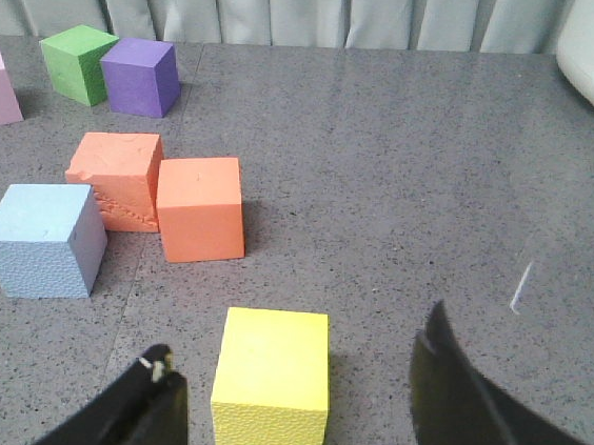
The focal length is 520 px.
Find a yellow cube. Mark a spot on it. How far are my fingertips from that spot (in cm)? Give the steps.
Where the fingertips would meet: pixel (297, 378), depth ≈ 11.7 cm
Yellow cube: pixel (270, 401), depth ≈ 26.4 cm
Forward = object depth − fingertip depth = 26.4 − 11.7 = 14.7 cm
Right of the fingertips ≈ -1.0 cm
Down from the fingertips ≈ 5.2 cm
Straight-line distance = √(forward² + right² + down²) = √(14.7² + (-1.0)² + 5.2²) = 15.6 cm
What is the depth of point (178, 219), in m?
0.386
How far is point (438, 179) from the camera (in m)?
0.508
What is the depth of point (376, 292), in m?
0.398
